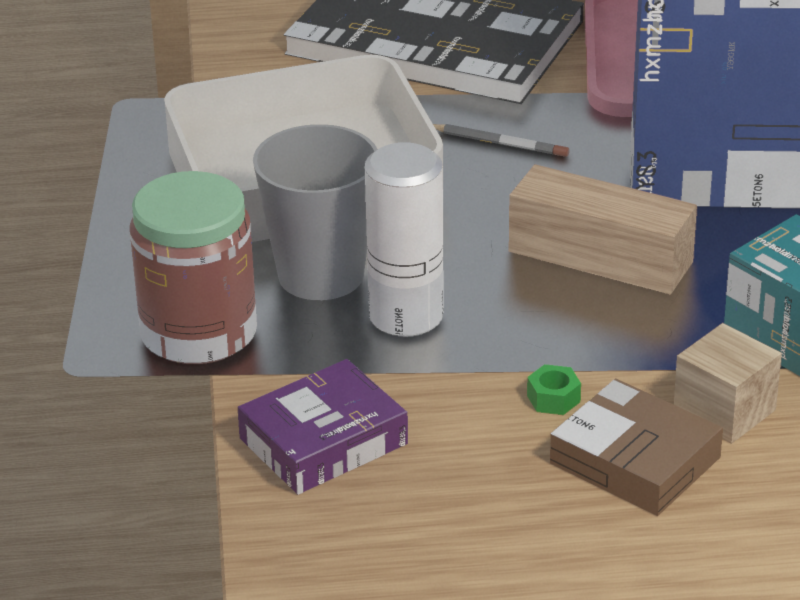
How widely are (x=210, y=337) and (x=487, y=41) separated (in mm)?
461

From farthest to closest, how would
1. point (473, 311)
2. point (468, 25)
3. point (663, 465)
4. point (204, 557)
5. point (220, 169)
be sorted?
point (204, 557) > point (468, 25) > point (220, 169) > point (473, 311) > point (663, 465)

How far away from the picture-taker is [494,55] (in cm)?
193.3

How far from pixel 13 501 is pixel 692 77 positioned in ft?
4.560

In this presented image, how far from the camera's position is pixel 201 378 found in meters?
3.045

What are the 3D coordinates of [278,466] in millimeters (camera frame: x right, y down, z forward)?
(-79, 109, 1531)

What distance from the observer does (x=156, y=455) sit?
2.920 m

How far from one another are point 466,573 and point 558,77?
0.606 m

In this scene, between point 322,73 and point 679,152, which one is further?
point 322,73

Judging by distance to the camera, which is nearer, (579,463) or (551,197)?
(579,463)

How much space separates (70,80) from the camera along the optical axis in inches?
144.11

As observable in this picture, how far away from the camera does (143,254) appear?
1588mm

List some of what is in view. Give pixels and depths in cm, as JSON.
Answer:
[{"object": "jar", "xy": [193, 267], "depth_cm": 157.9}, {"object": "box", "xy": [322, 426], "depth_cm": 153.3}]

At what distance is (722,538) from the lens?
148.2cm

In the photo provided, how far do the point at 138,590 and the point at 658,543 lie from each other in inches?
52.85

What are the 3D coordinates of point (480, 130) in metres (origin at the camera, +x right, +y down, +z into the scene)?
(0.064, -0.135, 1.862)

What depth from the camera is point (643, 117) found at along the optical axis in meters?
1.739

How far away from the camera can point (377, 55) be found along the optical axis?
6.176 ft
